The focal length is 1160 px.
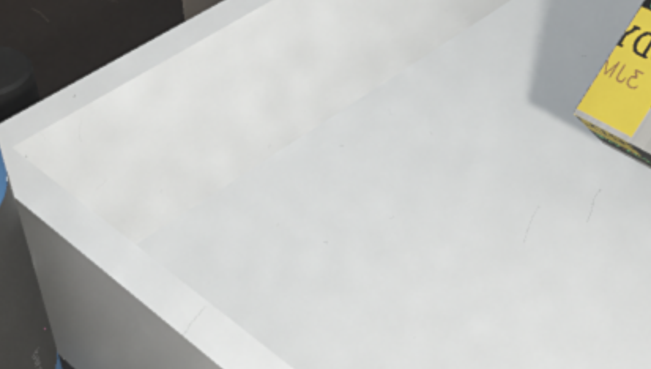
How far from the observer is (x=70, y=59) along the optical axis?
20.99 inches

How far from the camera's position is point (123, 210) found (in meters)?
0.424

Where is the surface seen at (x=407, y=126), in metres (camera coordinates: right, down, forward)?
(0.034, -0.024, 0.488)

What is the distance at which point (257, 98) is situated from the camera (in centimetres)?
45.1

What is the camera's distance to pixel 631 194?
0.455m

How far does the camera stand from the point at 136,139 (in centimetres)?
41.1

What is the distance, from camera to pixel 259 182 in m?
0.464

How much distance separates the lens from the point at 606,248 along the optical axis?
0.433 metres

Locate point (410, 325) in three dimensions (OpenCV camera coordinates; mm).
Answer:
(30, 50, 406)

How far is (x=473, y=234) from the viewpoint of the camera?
440 millimetres

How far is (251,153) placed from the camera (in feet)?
1.524
